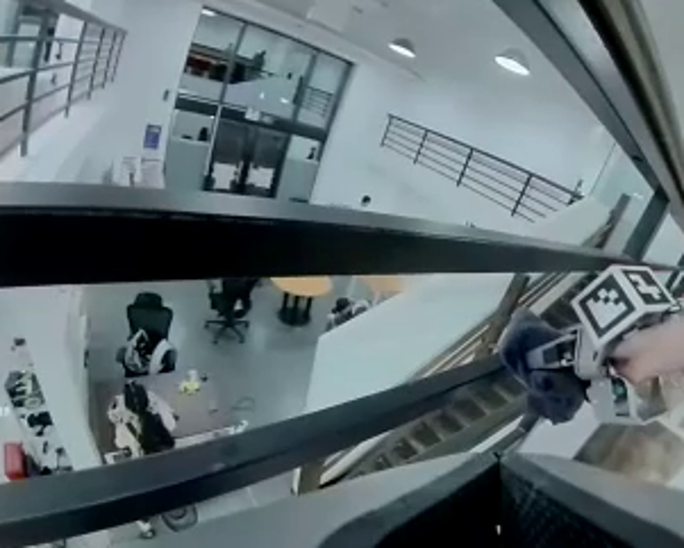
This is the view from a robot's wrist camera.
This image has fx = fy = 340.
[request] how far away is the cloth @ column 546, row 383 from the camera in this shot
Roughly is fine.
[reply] 0.3 m
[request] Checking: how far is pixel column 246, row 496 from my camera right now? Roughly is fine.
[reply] 3.4 m
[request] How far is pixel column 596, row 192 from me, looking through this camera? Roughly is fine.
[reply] 4.6 m
